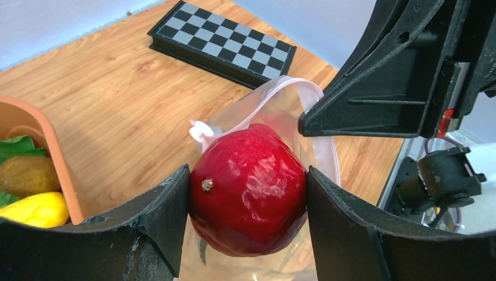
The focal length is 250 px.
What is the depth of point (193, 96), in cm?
53.2
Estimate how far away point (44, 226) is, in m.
0.24
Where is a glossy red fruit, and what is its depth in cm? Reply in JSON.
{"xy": [247, 206], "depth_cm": 11.5}
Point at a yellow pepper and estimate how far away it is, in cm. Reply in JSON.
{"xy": [40, 211], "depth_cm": 24.3}
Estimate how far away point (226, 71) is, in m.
0.57
